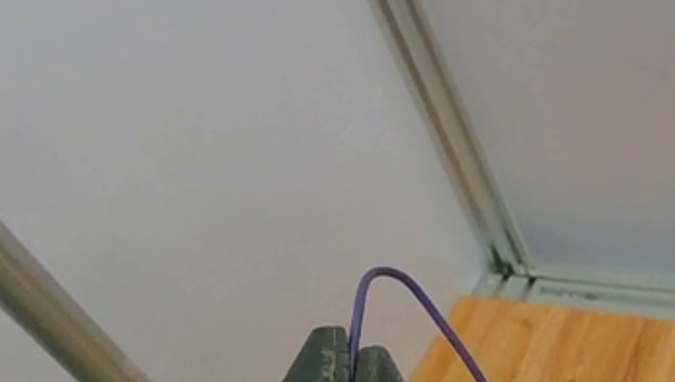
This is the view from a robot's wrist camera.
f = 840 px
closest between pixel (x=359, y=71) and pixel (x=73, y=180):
Pixel (x=73, y=180)
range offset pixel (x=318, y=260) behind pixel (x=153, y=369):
12.4 cm
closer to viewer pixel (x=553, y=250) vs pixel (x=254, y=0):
Pixel (x=254, y=0)
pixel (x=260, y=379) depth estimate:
64.5 cm
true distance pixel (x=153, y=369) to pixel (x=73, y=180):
14.0 cm
